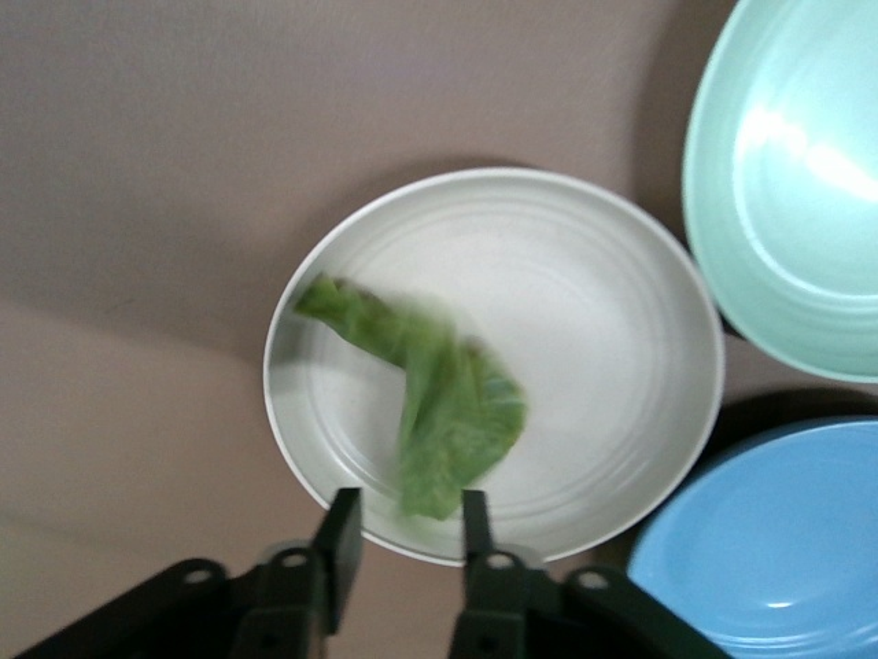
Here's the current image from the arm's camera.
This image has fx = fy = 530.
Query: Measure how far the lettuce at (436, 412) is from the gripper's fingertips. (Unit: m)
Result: 0.071
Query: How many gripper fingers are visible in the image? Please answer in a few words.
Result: Two gripper fingers
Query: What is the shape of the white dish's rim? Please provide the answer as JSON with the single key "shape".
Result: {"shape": "round"}
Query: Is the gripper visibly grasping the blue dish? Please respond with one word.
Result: No
